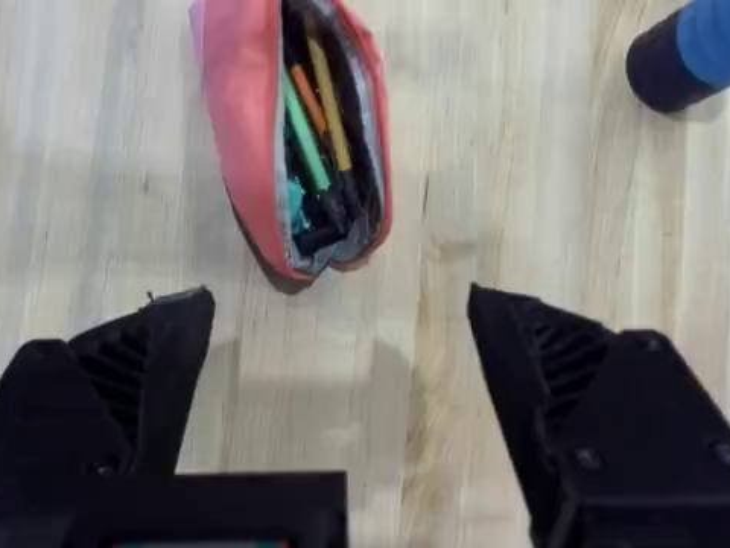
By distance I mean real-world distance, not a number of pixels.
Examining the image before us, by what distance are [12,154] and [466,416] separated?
38.4 cm

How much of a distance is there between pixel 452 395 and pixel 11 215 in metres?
0.347

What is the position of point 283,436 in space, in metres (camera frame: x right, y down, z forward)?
(-0.060, 0.119, 0.407)

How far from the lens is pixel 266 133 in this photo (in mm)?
336

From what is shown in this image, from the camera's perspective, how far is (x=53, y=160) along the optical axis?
15.15 inches

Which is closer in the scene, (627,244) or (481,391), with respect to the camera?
(481,391)

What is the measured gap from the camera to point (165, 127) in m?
0.402

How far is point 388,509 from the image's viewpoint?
1.379 ft

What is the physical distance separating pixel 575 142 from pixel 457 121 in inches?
4.10

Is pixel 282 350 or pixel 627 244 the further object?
pixel 627 244

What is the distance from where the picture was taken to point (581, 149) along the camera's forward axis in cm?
47.1

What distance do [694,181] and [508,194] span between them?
17.2 cm

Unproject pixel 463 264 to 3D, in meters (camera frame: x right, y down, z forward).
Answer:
(0.077, -0.008, 0.444)

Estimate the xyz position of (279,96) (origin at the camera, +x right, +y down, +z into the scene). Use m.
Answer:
(-0.054, -0.110, 0.342)

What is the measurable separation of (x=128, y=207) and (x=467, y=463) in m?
0.319

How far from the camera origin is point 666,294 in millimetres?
480

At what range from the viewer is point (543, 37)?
0.470m

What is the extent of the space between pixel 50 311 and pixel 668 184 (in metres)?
0.501

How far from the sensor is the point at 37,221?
1.247ft

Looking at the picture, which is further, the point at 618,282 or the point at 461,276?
the point at 618,282

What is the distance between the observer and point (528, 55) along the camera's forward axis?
0.466 m

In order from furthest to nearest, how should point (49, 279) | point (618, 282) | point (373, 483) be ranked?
point (618, 282), point (373, 483), point (49, 279)

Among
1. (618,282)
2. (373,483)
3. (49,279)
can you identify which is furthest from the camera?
(618,282)
